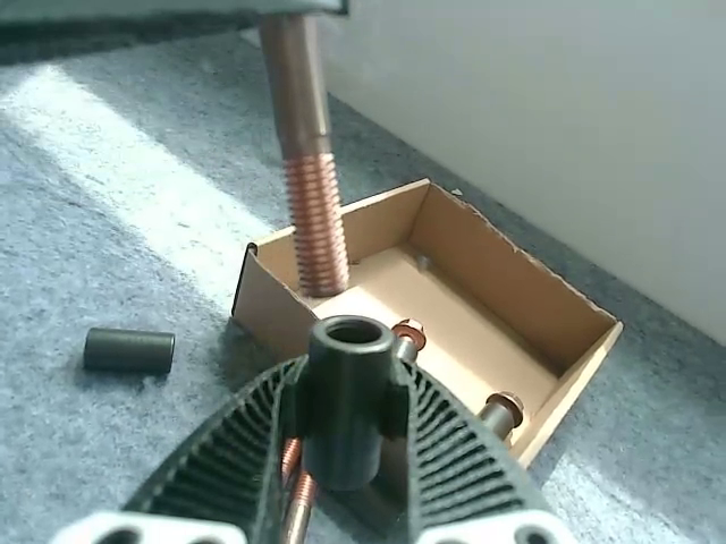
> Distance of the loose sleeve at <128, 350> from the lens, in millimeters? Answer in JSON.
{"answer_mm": 217}
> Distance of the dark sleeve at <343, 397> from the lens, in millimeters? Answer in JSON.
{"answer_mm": 112}
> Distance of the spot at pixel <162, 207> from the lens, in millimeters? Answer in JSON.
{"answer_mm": 312}
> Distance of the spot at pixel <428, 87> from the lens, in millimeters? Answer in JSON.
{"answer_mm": 469}
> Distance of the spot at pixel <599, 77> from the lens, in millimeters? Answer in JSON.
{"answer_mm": 389}
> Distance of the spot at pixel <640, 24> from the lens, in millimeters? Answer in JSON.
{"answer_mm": 360}
